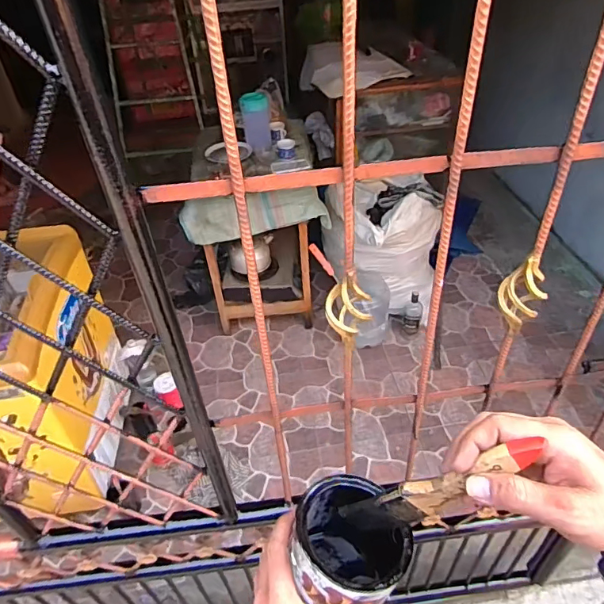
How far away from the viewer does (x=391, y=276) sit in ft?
7.019

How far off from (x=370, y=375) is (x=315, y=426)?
14.91 inches

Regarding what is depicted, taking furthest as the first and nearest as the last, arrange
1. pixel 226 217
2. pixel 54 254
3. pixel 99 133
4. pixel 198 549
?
pixel 226 217, pixel 54 254, pixel 198 549, pixel 99 133

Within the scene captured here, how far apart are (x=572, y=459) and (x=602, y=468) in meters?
0.020

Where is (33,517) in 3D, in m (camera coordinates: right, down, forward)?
(-0.505, 0.405, 0.890)

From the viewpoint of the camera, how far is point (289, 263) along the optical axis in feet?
7.205

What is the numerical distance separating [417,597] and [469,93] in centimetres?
157.5

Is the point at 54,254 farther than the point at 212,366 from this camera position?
No

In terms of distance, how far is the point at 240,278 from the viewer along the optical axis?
2.224 metres

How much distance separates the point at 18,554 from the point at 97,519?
213mm

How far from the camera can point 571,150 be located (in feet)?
1.680

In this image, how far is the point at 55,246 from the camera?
1534 mm

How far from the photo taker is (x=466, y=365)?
2.210 m

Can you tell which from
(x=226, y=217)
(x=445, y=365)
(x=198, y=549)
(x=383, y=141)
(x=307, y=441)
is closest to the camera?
(x=198, y=549)

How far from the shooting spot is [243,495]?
179.3 centimetres

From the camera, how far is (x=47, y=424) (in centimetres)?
137.1

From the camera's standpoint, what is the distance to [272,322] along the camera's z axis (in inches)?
92.87

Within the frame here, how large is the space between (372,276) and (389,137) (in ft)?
2.709

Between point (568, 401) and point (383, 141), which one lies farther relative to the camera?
point (383, 141)

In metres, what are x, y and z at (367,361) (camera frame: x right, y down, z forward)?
(0.303, 0.278, 2.193)

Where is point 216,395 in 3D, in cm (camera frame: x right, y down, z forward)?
(-37.8, 41.3, 209.5)

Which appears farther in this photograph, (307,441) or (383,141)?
(383,141)

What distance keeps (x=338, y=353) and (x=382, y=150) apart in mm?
1111
